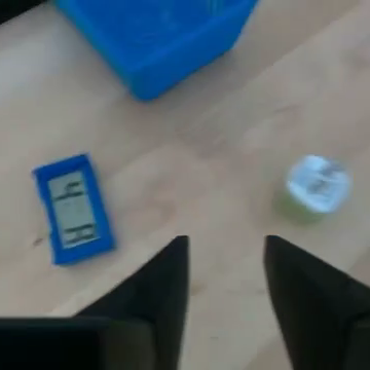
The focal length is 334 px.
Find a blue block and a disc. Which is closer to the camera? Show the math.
Blue block: at (73, 209), depth ≈ 20.7 cm
Disc: at (317, 187), depth ≈ 18.4 cm
Compare the depths: 18.4 < 20.7
Closer to the camera: disc
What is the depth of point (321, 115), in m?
0.236
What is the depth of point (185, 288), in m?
0.092
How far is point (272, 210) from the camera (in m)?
0.213
